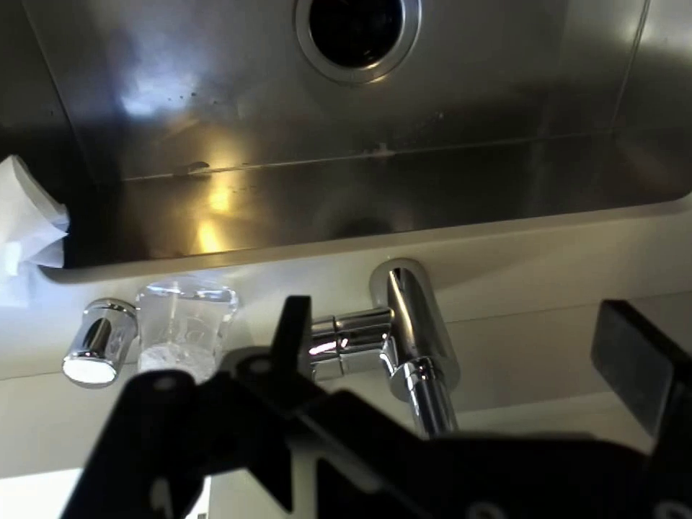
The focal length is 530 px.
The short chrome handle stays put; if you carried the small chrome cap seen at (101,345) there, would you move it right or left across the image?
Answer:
Right
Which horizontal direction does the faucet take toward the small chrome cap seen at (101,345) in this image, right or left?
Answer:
Left
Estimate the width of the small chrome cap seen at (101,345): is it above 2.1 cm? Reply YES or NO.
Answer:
YES
